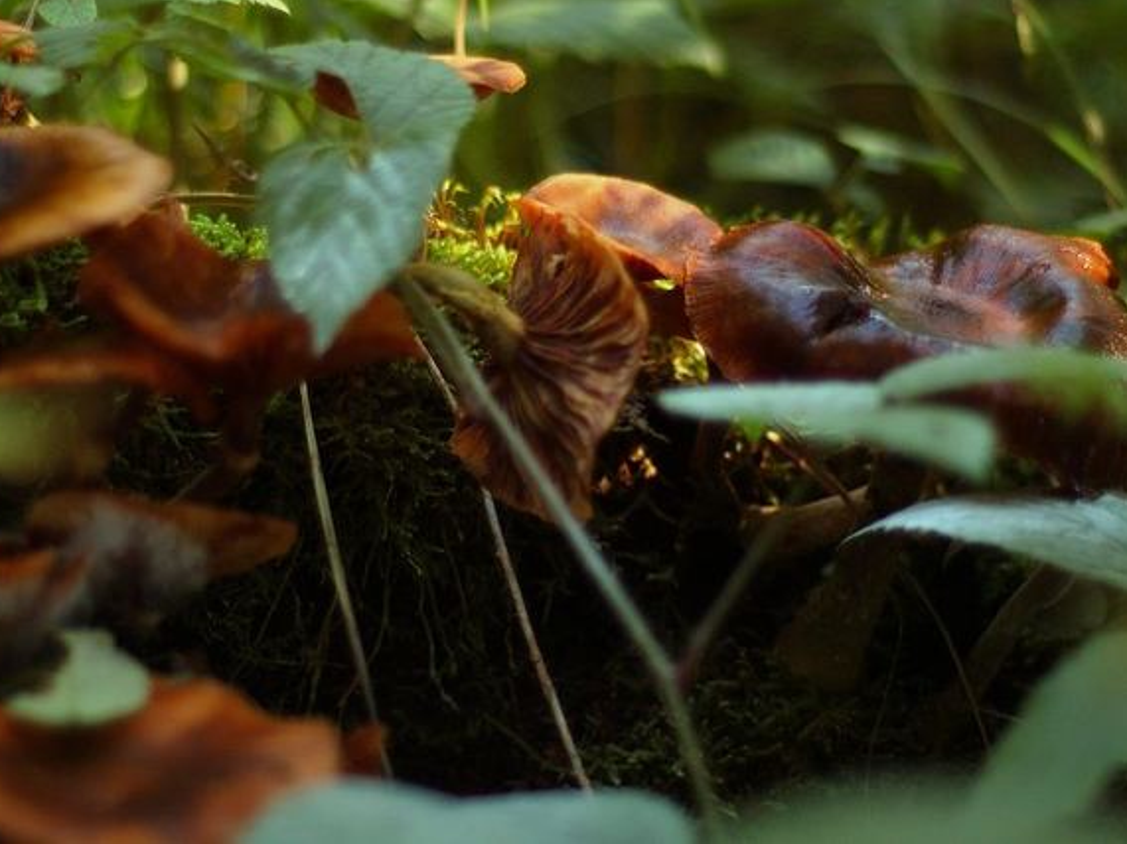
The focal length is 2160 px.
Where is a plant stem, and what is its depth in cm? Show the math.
Pixel: (575, 537)
Edges: (405, 277), (717, 829)
Size in the image = √((717 − 405)² + (829 − 277)²) = 634 px
Real size ≈ 9.7 cm
Depth = focal length × real size ÷ size in the image = 2160 × 9.7 ÷ 634 = 33.0 cm
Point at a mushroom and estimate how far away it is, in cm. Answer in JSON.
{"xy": [922, 316], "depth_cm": 39.5}
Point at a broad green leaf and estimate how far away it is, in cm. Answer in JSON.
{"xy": [1068, 539], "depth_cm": 35.3}
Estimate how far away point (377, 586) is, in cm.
42.0
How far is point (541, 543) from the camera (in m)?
0.433
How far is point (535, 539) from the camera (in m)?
0.433
